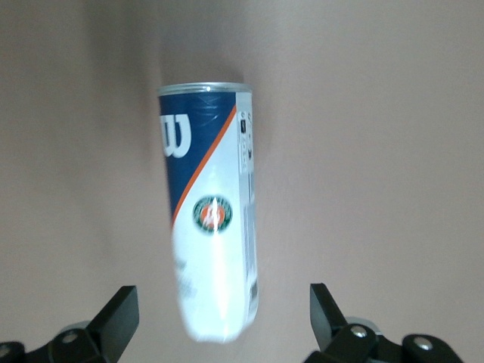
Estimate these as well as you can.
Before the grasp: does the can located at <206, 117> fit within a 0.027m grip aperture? no
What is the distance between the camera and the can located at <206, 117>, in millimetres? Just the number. 186
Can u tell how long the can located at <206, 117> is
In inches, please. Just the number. 7.3
